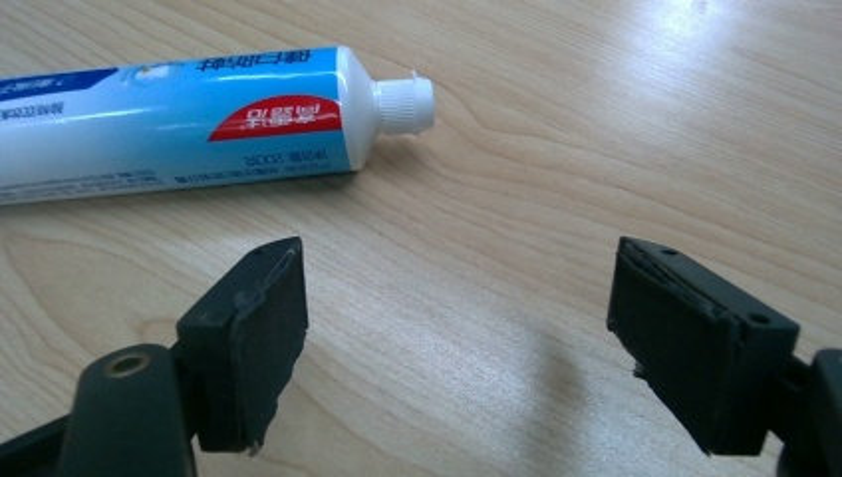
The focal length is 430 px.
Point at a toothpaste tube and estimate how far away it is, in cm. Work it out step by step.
Position in the image: (277, 114)
Endpoints: (208, 58), (220, 184)
Size in pixels = √((220 − 208)² + (184 − 58)²) = 127 px
Actual size ≈ 3.6 cm
Distance from the camera = focal length × actual size / size in pixels = 430 × 3.6 / 127 = 12.2 cm
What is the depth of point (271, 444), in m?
0.106
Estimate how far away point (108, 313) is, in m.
0.121
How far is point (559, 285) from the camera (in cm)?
13.0
